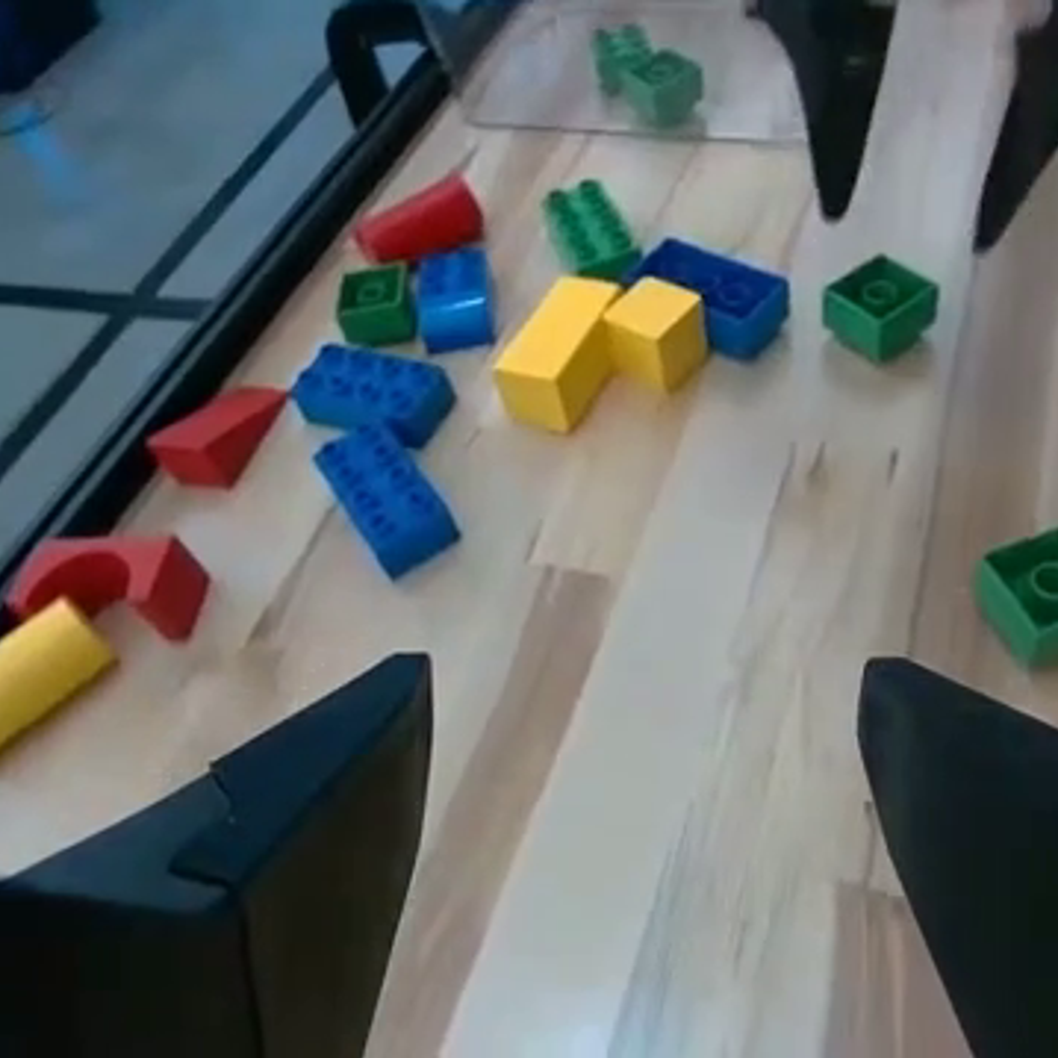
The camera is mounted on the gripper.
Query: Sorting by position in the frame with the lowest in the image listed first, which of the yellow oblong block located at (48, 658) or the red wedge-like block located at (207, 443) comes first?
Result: the yellow oblong block
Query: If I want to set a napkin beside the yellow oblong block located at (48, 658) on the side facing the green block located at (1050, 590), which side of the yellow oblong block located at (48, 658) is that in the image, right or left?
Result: right
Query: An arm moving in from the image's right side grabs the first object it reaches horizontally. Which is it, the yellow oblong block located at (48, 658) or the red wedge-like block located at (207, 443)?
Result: the red wedge-like block
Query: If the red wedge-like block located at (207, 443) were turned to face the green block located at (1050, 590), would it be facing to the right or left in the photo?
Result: right
